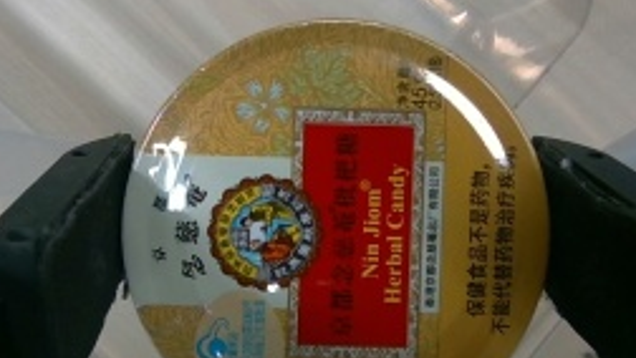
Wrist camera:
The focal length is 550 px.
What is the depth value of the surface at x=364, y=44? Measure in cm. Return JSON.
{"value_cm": 7.8}

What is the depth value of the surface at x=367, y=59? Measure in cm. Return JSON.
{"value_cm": 7.8}

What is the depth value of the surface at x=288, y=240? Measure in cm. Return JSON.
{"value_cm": 7.8}

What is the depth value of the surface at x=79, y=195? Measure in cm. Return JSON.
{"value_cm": 7.1}

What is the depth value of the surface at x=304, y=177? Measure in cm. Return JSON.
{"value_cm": 7.8}

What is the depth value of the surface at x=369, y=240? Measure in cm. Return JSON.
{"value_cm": 7.9}

